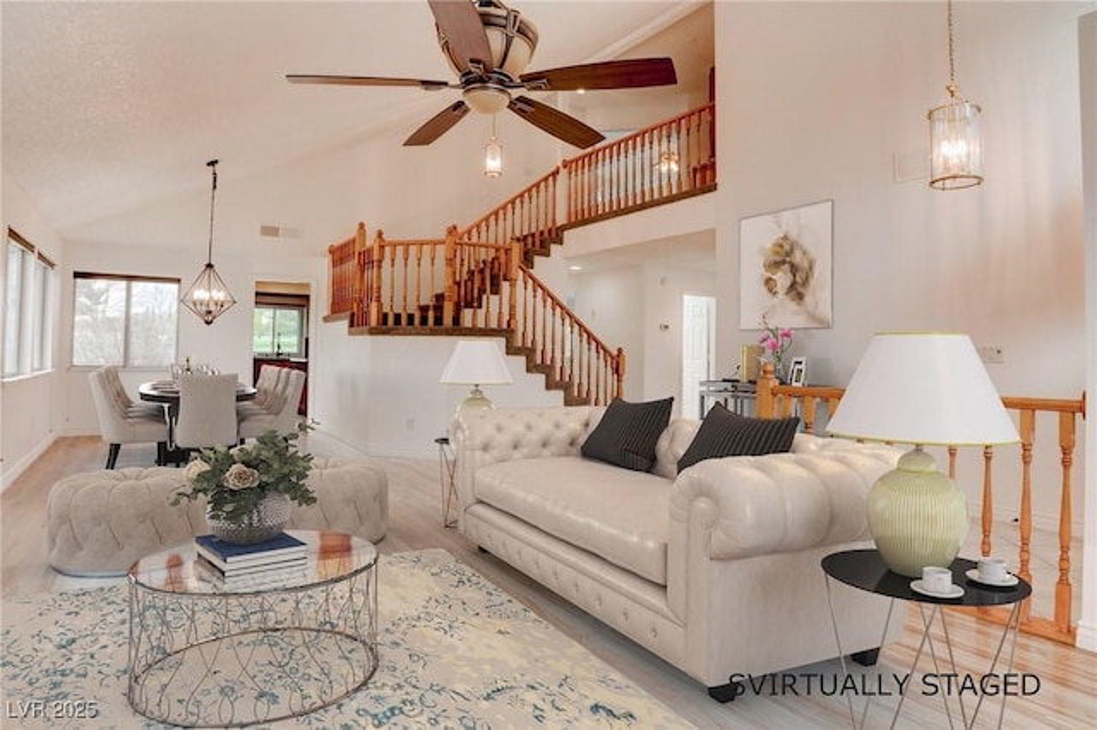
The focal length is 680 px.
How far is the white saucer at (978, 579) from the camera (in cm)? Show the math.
Endpoints: (965, 576), (1018, 580)
True size ≈ 14.0 cm
Size in pixels = √((1018 − 965)² + (580 − 576)²) = 53 px
Distance from the camera = focal length × true size ÷ size in pixels = 680 × 14.0 ÷ 53 = 179.6 cm
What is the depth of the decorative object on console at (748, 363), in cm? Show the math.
Endpoints: (753, 344), (747, 382)
True size ≈ 34.2 cm
Size in pixels = √((753 − 747)² + (382 − 344)²) = 38 px
Distance from the camera = focal length × true size ÷ size in pixels = 680 × 34.2 ÷ 38 = 612.0 cm
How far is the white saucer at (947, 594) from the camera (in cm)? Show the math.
Endpoints: (909, 586), (964, 593)
True size ≈ 13.9 cm
Size in pixels = √((964 − 909)² + (593 − 586)²) = 55 px
Distance from the camera = focal length × true size ÷ size in pixels = 680 × 13.9 ÷ 55 = 171.9 cm
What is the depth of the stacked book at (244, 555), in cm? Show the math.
Endpoints: (197, 555), (307, 553)
True size ≈ 36.1 cm
Size in pixels = √((307 − 197)² + (555 − 553)²) = 110 px
Distance from the camera = focal length × true size ÷ size in pixels = 680 × 36.1 ÷ 110 = 223.2 cm
